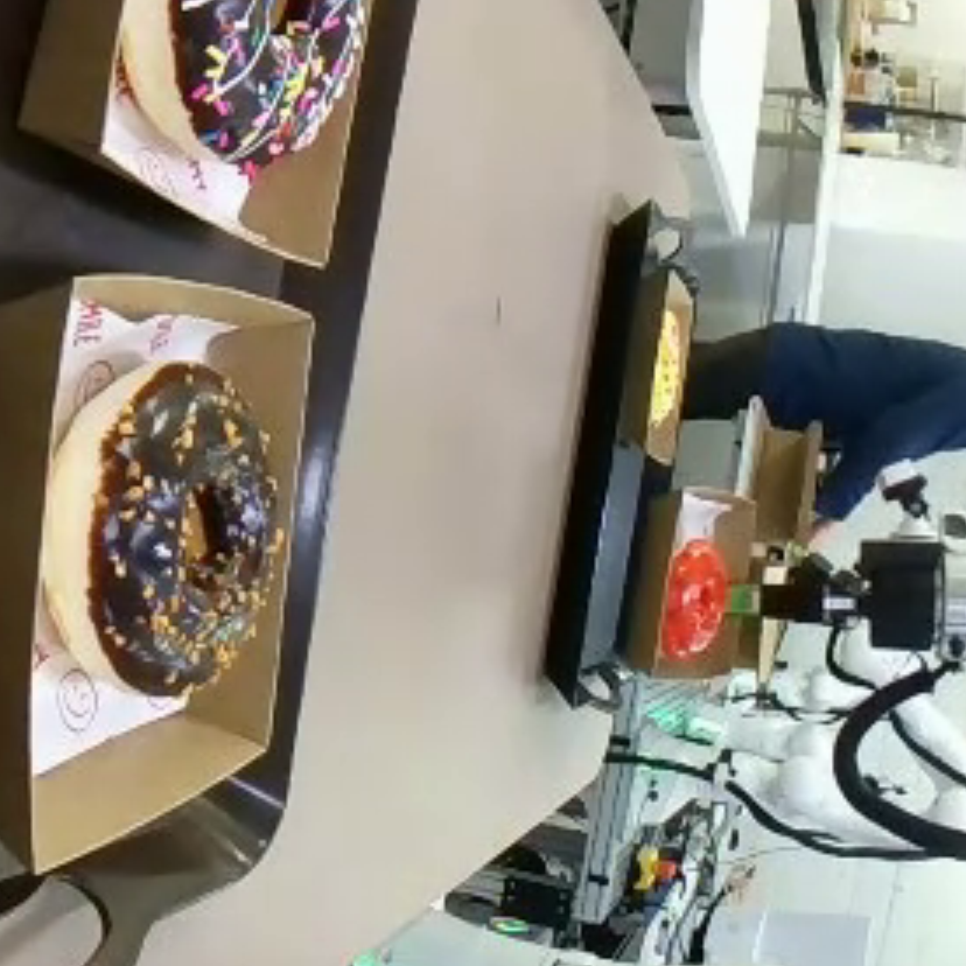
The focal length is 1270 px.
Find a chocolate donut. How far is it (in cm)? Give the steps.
Pixel: (166, 533)
Edges: (164, 365), (164, 694)
Size in the image = 694 - 365 = 329 px
Actual size ≈ 8.9 cm
Depth = focal length · actual size / size in the image = 1270 · 8.9 / 329 = 34.4 cm
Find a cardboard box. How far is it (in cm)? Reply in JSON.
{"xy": [134, 778], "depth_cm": 35.6}
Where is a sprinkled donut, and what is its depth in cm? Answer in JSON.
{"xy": [243, 26], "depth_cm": 30.4}
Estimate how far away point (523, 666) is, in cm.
86.4
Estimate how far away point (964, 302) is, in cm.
454.0
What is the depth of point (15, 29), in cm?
27.7
